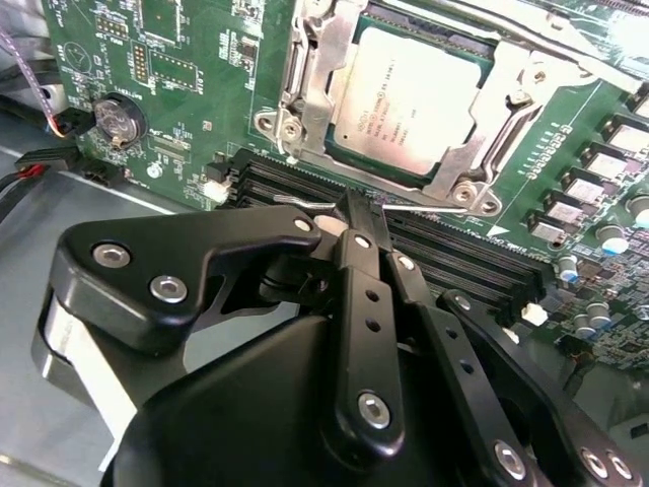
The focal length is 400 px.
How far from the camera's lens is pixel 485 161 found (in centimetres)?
14.0

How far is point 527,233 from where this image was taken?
160 millimetres

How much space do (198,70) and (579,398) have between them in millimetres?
219

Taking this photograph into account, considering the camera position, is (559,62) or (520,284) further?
(520,284)

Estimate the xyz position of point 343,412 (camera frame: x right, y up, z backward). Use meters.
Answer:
(0.003, -0.026, -0.061)

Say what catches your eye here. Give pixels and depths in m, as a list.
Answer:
- thin silvery locking lever [426,210]: 0.164 m
- cpu cover [306,76]: 0.137 m

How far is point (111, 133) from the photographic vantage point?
0.591ft

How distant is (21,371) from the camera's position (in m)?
0.141

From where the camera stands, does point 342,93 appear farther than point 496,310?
No

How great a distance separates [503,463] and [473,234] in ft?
0.383

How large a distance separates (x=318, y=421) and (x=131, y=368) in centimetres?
3.2

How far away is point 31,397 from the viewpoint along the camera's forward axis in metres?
0.136

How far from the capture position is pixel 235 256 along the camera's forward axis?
93mm

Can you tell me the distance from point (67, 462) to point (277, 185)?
12.3 centimetres

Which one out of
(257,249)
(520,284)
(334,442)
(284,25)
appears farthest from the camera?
(520,284)

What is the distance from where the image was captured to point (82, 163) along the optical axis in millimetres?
204

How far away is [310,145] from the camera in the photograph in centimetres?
15.3

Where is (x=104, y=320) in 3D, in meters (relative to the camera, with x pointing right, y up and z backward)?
(-0.037, -0.014, -0.068)
